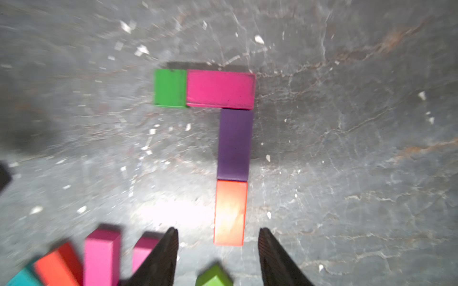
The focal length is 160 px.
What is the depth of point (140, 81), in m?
0.158
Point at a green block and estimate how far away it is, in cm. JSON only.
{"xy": [170, 79], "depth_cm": 14.3}
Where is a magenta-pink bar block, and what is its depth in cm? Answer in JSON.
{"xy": [218, 89], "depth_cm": 14.2}
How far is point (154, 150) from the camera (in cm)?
16.4
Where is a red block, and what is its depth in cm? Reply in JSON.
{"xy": [58, 267], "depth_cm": 16.6}
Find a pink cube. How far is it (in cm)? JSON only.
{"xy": [145, 245], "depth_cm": 16.3}
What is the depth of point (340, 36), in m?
0.148
